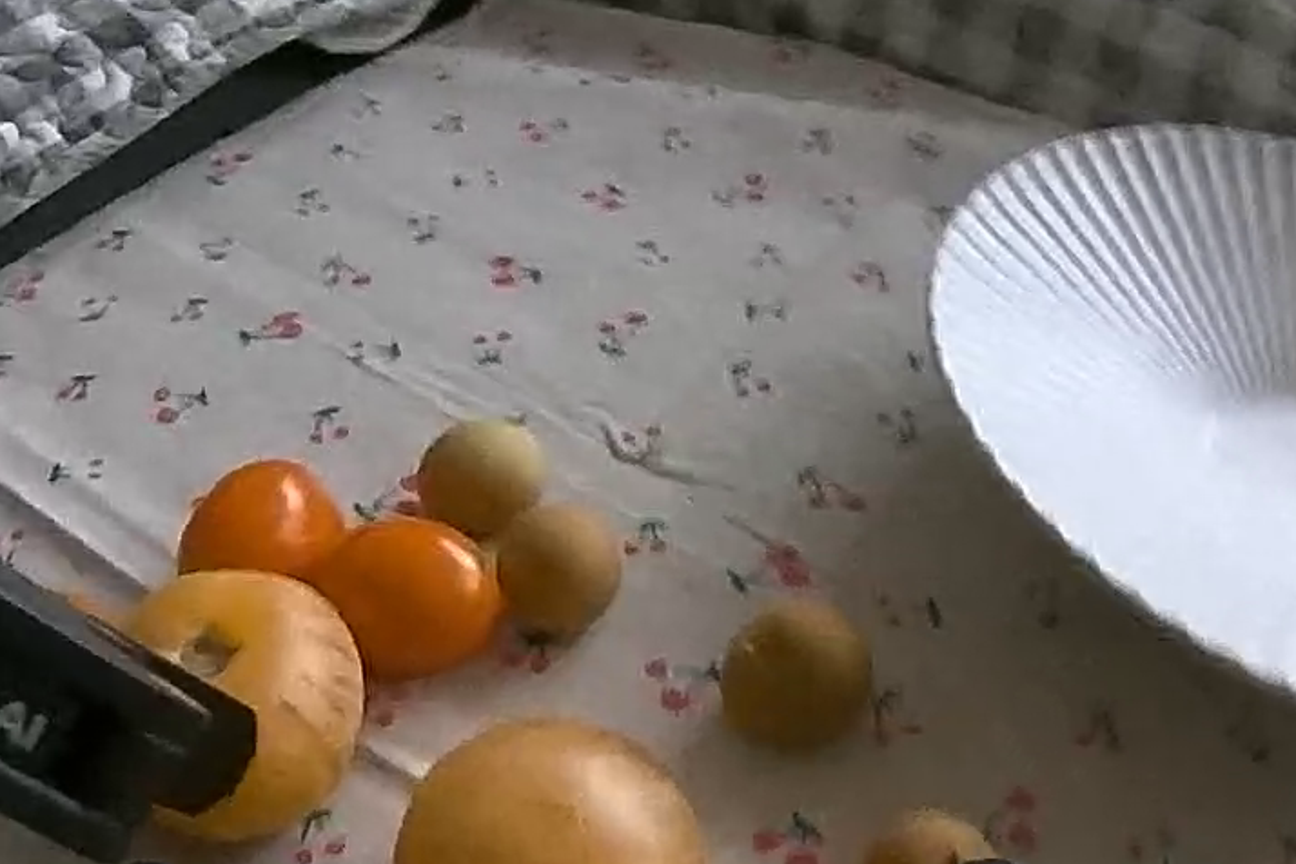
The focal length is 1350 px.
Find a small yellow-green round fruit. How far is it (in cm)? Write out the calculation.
Pixel: (561, 558)
Opposite edges: (510, 615), (605, 520)
Apparent size = √((605 − 510)² + (615 − 520)²) = 134 px
Real size ≈ 2.7 cm
Depth = focal length × real size / apparent size = 1350 × 2.7 / 134 = 27.2 cm
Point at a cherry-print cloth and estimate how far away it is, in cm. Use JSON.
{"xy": [643, 238], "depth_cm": 38.0}
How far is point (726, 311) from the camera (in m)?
0.355
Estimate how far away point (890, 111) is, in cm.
42.0
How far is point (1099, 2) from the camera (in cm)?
39.5
